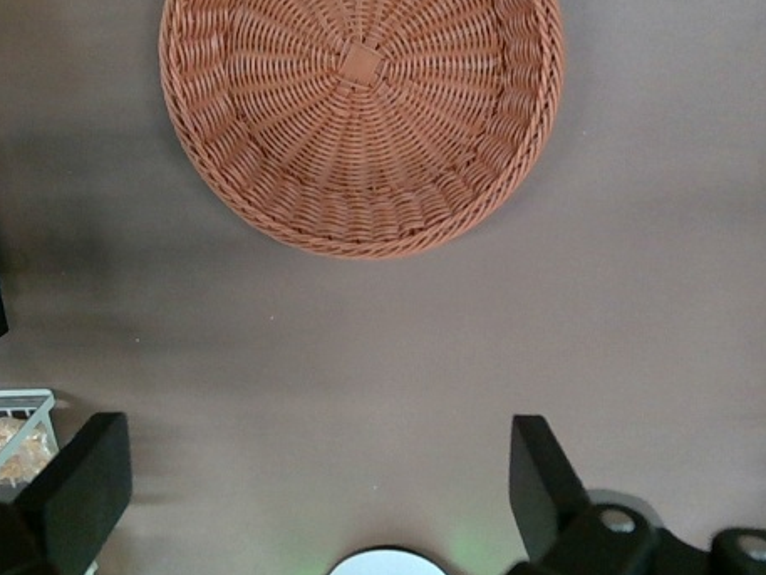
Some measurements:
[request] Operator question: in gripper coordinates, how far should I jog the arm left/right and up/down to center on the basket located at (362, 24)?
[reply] Right: 0.6 cm, up: 14.2 cm.
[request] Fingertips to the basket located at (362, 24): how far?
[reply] 39.1 cm.
